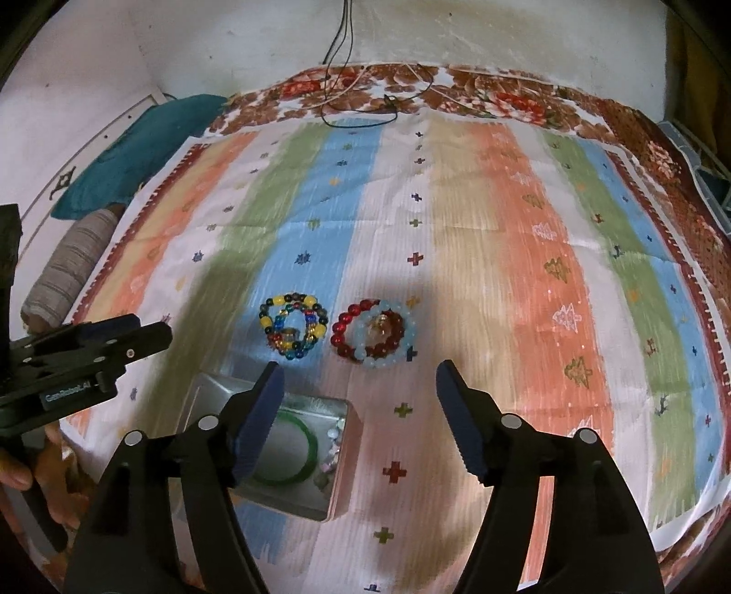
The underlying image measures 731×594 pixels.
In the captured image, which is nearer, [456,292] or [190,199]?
[456,292]

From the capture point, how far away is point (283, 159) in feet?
1.688

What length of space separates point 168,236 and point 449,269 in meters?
0.495

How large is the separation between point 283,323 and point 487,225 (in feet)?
0.946

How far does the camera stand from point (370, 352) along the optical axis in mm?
273

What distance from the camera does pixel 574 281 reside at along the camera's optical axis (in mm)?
285

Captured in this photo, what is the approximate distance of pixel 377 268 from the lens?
327 mm

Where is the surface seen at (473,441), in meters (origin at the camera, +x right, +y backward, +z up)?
(0.034, -0.075, -0.045)

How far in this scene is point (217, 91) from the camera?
30.83 inches

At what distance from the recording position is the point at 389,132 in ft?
1.714

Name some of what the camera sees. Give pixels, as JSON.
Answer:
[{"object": "small pale bead string", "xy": [331, 450]}]

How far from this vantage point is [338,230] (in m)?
0.374

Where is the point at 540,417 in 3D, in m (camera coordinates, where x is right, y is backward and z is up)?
(0.166, -0.211, -0.112)

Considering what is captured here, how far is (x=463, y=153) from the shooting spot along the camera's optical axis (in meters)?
0.456

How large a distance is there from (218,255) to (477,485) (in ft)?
1.417

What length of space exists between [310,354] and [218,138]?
30.98 inches

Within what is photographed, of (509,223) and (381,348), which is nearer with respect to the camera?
(381,348)
